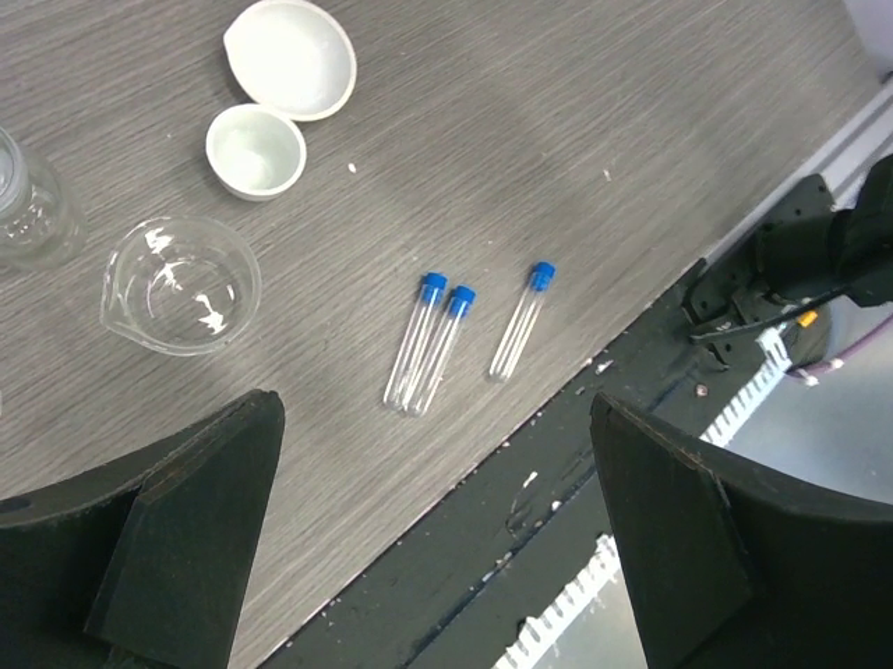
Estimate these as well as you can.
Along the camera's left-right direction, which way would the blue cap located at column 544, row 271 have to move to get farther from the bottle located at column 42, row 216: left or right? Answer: Right
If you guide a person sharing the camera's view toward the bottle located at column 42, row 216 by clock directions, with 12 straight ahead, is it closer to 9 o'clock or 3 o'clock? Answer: 9 o'clock
